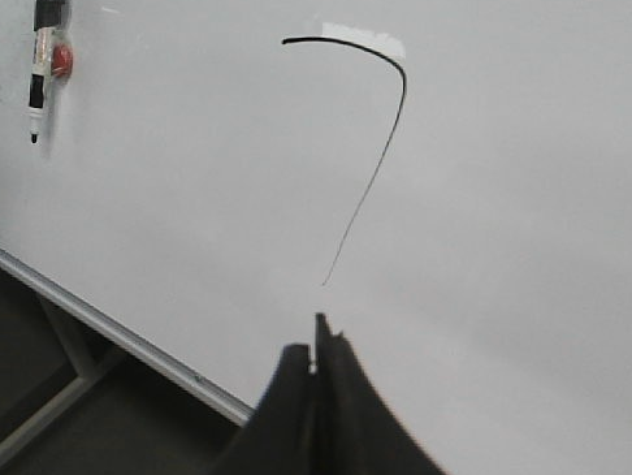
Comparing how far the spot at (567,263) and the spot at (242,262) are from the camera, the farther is the spot at (242,262).
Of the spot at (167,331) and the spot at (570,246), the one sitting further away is the spot at (167,331).
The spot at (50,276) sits 23.1 inches from the camera.
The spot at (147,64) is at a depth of 19.9 inches.
